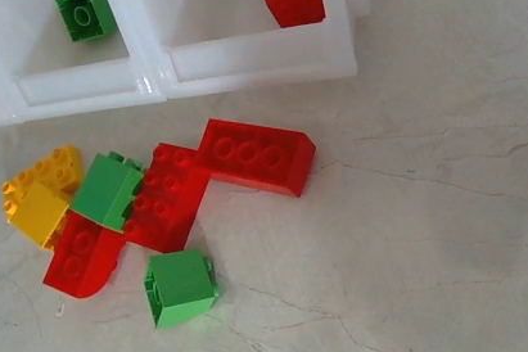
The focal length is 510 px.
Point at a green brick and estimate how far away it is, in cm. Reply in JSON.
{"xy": [108, 190], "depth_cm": 29.7}
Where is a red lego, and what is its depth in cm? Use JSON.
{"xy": [251, 156], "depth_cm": 28.2}
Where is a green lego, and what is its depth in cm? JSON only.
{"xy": [183, 288], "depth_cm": 27.1}
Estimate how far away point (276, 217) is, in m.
0.29
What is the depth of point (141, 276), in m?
0.31
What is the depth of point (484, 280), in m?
0.24
